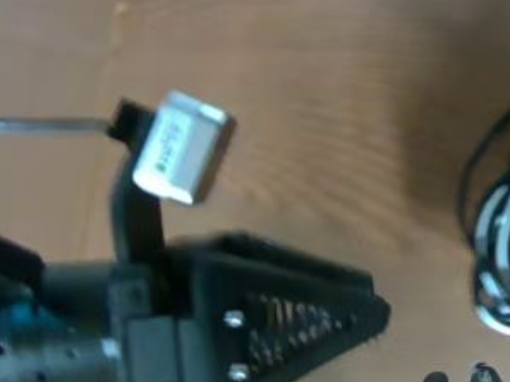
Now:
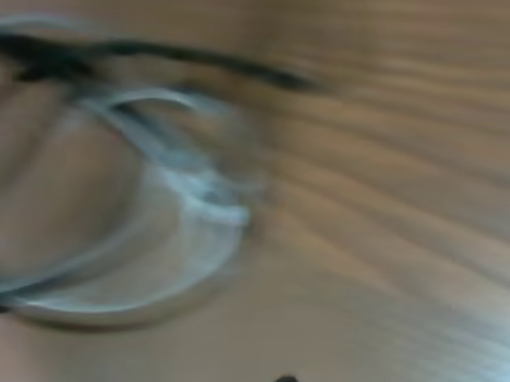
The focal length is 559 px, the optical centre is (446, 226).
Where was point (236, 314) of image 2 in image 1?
[448, 345]
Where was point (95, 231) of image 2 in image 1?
hidden
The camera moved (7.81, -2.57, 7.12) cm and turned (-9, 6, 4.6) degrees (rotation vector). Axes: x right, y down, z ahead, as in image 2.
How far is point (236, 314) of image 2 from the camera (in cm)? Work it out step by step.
In image 1: (448, 345)
Lens distortion: small
Corrected for the turn = (448, 345) rotated by (9, -6, -4.6) degrees = (396, 258)
Disparity in x = 396 - 236 = 160 px
Pixels from centre = 396 - 446 = -50 px
Depth = (focal length * move right - pixels from centre * move ahead) / disparity = (559 * 7.81 - (-50) * 7.12) / 160 = (4365.79 - (-356)) / 160 = 4721.79 / 160 = 29.5 cm
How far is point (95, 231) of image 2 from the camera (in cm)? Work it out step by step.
In image 1: hidden, so can't triangulate
Depth ~ 38.0 cm
